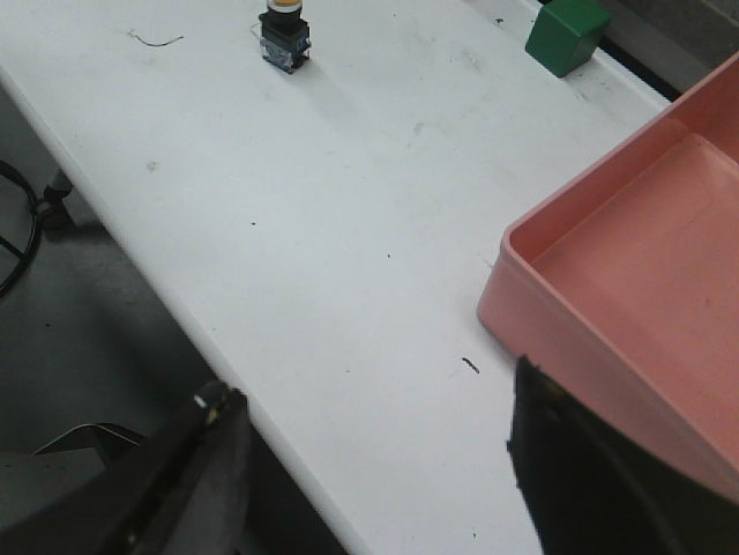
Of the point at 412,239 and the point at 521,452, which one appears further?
the point at 412,239

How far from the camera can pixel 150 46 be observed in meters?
0.510

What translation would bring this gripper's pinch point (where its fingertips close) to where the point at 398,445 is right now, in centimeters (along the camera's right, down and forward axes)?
(1.8, 8.5, 25.1)

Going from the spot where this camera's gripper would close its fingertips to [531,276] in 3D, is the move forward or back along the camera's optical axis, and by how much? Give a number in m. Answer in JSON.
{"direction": "forward", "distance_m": 0.206}

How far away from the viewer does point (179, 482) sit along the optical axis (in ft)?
0.267

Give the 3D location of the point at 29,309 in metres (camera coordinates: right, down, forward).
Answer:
(-0.697, 0.093, 1.188)

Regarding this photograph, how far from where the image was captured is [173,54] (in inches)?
20.03

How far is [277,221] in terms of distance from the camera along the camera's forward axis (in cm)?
43.9

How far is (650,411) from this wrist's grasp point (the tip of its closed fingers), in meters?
0.251

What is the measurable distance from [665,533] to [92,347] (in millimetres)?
1253

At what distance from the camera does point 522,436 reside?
10.7cm

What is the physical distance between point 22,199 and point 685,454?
1.405 m

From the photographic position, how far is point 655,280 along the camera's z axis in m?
0.441

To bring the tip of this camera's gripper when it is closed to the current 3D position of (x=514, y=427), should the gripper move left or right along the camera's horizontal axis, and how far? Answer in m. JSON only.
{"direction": "right", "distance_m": 0.027}

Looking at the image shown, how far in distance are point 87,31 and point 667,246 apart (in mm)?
527

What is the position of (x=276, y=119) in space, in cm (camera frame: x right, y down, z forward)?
(-7.7, -12.3, 48.8)

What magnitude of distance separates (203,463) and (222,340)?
0.307 m

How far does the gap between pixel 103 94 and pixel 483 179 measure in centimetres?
32.6

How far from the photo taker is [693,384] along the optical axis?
40.6 cm

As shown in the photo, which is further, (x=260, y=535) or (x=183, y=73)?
(x=260, y=535)

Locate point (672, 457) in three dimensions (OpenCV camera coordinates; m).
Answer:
(0.171, 0.108, 0.321)

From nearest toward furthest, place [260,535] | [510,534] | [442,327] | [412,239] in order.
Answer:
[510,534] → [442,327] → [412,239] → [260,535]

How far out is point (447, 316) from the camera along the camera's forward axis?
0.416 meters

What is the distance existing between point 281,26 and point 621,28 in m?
0.324

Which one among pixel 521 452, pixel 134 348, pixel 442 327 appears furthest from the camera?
pixel 134 348

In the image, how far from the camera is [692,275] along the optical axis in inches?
17.59

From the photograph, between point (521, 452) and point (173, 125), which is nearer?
point (521, 452)
